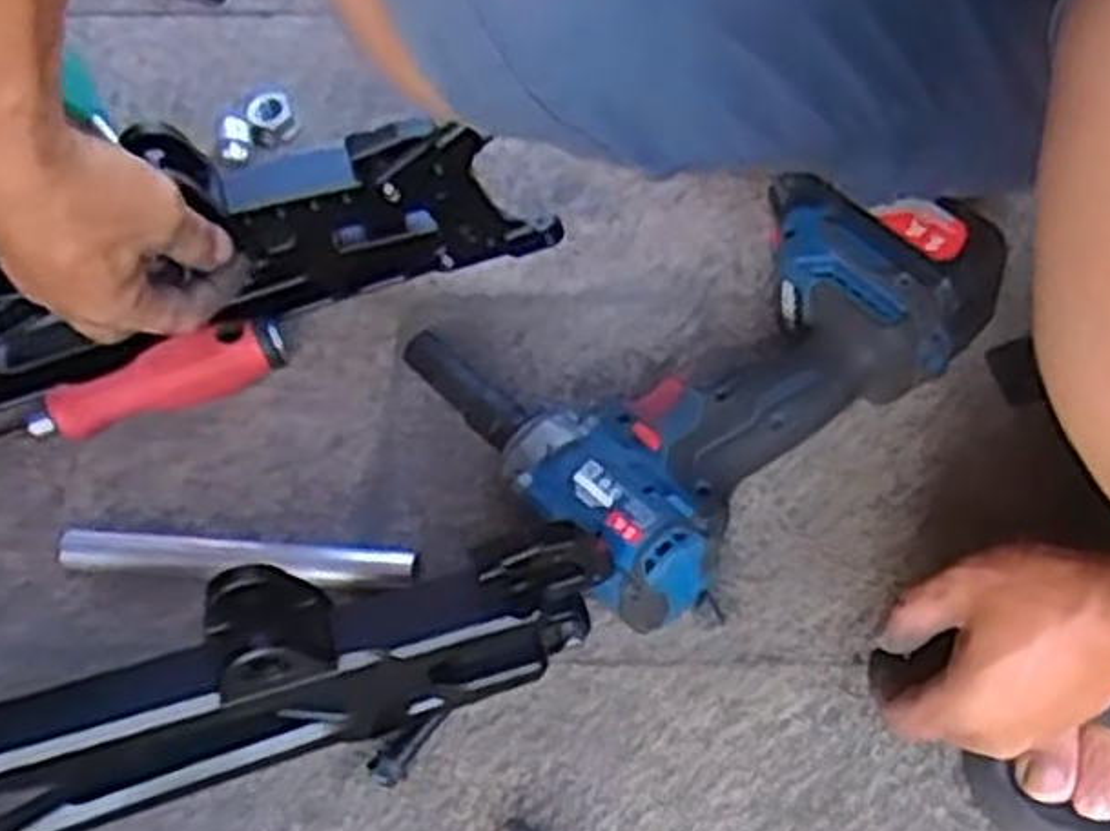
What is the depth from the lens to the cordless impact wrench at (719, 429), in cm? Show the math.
Opposite edges: (562, 525), (960, 204)
Real size across the view ≈ 24.1 cm
Size in pixels = √((960 - 562)² + (525 - 204)²) = 511 px
Focal length ≈ 1300 px
Distance = focal length · real size / size in pixels = 1300 · 24.1 / 511 = 61.3 cm
